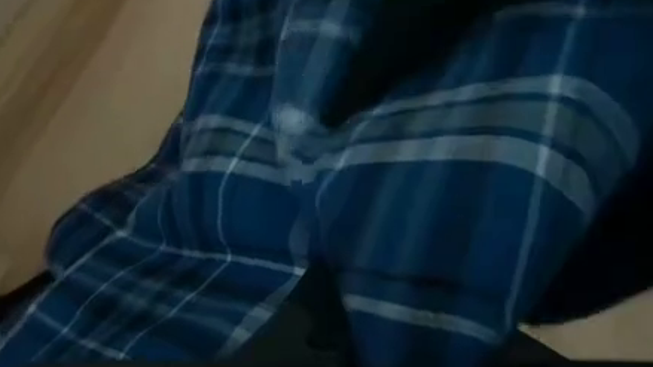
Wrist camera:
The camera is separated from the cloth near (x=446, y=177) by 0.08 m.
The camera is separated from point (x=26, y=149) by 0.26 m.
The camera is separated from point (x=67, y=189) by 0.26 m.
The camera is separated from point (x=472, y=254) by 0.08 m.
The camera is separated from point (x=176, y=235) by 0.15 m.
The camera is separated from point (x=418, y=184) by 0.09 m.
